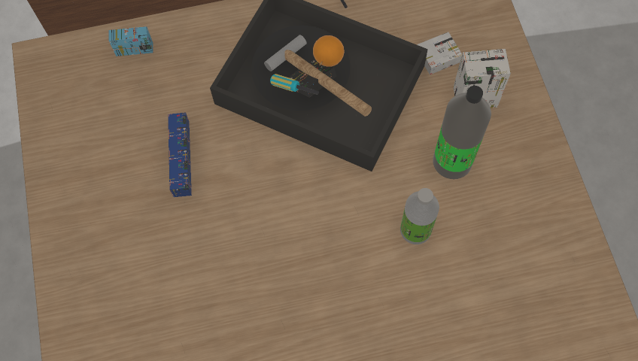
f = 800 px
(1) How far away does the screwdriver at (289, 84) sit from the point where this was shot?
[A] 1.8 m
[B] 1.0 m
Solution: A
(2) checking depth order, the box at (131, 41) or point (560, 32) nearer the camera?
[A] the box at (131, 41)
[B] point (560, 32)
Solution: A
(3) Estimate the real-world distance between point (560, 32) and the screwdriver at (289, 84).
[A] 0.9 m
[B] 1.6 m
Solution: B
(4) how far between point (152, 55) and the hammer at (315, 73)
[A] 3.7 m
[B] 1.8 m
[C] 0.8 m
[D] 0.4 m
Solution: D
